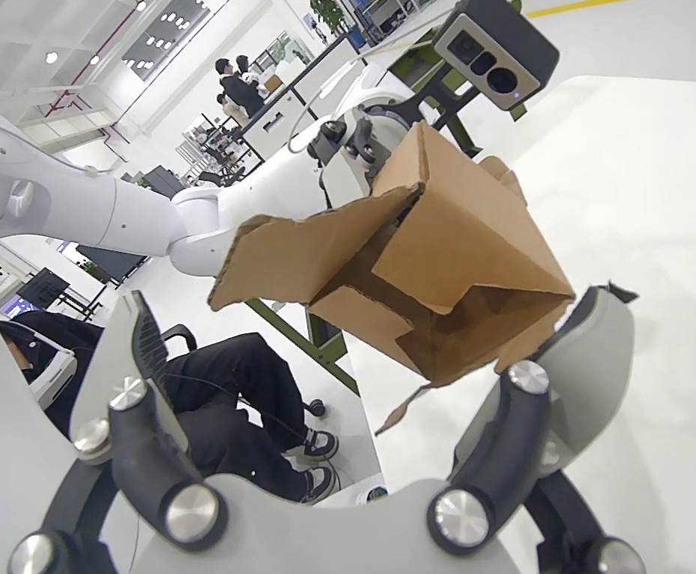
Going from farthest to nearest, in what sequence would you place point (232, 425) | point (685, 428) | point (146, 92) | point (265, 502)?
point (146, 92)
point (232, 425)
point (685, 428)
point (265, 502)

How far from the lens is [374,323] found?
0.557 feet

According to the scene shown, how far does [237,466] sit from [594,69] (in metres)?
2.530

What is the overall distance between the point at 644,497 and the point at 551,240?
283 mm

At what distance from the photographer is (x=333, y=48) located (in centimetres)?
158.9

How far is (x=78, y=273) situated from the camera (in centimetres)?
472.3

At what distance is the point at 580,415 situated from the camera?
81 millimetres

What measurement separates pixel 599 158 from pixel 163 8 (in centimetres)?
723.7

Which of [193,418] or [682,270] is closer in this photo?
[682,270]

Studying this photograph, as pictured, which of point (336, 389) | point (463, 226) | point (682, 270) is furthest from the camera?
point (336, 389)

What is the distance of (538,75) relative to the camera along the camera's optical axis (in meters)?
0.195

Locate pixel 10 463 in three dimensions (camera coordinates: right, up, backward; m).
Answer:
(-0.224, -0.117, -0.219)

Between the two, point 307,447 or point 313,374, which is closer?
point 307,447

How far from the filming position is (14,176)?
32.5cm

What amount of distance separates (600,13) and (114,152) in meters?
6.544

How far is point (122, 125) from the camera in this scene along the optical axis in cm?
551.5

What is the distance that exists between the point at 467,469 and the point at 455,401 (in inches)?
13.94

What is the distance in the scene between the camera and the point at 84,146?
534.3 centimetres

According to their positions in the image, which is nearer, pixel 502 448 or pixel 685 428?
pixel 502 448

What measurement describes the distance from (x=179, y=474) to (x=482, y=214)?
0.397 ft

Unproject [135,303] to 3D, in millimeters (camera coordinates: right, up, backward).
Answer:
(-64, -5, -103)

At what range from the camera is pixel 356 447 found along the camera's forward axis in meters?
1.210

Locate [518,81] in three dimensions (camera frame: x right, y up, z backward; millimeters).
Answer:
(98, 119, -201)
